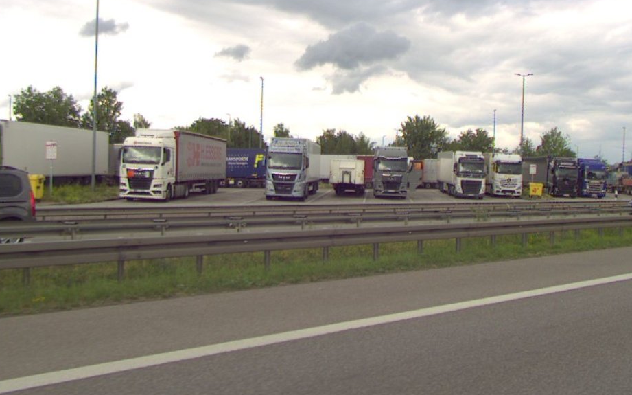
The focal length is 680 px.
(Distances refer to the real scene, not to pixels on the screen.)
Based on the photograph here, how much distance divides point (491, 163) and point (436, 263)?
53786 millimetres

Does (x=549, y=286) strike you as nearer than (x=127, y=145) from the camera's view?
Yes

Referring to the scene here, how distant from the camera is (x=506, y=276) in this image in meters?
11.4

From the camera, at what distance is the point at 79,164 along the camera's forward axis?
42.8m

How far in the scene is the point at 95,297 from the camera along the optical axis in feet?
27.9

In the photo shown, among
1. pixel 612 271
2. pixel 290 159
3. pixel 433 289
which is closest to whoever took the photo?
pixel 433 289

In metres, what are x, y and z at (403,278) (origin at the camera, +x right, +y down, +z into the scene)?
(1.37, 1.24, 10.91)

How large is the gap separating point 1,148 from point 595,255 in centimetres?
2924

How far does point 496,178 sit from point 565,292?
177 feet

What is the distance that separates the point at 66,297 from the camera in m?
8.35

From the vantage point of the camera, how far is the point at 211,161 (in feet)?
156

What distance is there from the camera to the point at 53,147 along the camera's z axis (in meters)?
34.7

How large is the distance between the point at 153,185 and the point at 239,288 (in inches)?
1103

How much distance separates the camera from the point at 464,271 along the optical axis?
12.0 metres

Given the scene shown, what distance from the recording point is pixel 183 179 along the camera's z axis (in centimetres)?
4300

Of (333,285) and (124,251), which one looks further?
(333,285)

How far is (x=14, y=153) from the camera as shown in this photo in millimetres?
35029

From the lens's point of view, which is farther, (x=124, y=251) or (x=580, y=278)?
(x=580, y=278)

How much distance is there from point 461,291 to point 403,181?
42667 mm

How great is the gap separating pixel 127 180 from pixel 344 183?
71.7 ft

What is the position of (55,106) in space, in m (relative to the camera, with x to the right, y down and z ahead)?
(-29.82, -9.94, 76.62)

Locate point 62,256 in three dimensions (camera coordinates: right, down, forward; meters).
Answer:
(-3.25, 0.73, 8.60)

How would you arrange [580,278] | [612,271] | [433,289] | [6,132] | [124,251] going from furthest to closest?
[6,132]
[612,271]
[580,278]
[433,289]
[124,251]
